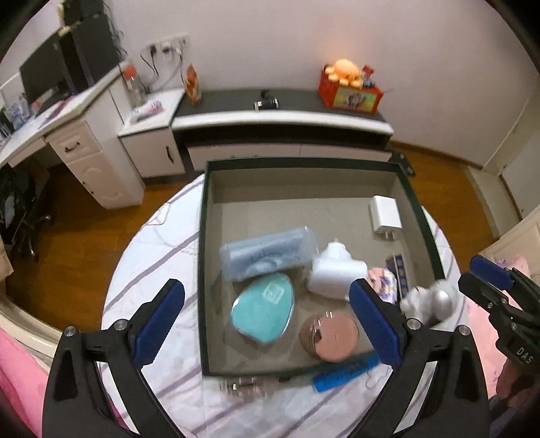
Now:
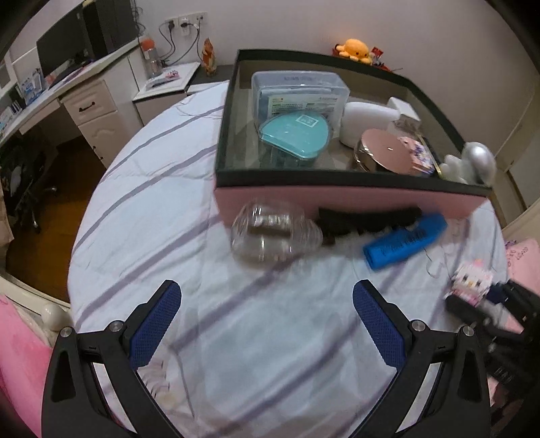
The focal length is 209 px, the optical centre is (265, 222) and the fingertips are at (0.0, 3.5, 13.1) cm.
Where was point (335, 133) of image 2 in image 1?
[303, 278]
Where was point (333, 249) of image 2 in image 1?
[288, 383]
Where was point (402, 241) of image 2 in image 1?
[344, 373]
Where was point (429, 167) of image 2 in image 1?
[391, 302]
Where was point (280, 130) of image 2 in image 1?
[248, 315]
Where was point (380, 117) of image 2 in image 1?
[344, 280]
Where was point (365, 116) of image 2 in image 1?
[329, 280]
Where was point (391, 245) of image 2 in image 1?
[335, 377]
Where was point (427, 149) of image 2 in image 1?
[395, 279]
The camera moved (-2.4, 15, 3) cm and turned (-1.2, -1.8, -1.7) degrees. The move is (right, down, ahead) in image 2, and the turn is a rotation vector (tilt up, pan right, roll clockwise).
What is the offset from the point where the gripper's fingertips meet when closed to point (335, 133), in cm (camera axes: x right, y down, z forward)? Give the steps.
Same point in image 1: (303, 278)
Lens distortion: too large to triangulate
Depth by eye ≈ 19.8 cm
Right of the camera ≈ 7.5 cm
Down from the camera ≈ -9.4 cm
From the fingertips = (right, down, depth) - fingertips = (7.5, -9.4, 19.8) - (0.0, 3.5, 13.1) = (7.5, -12.9, 6.7) cm
Between the fingers? no
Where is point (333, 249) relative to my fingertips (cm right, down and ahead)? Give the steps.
Same point in image 1: (288, 383)
Lens distortion: too large to triangulate
Depth by eye ≈ 14.5 cm
Right of the camera ≈ 5.0 cm
Down from the camera ≈ 2.0 cm
From the fingertips = (right, down, depth) - fingertips = (5.0, 2.0, 14.5) - (0.0, 3.5, 13.1) = (5.0, -1.5, 1.4) cm
Between the fingers? no
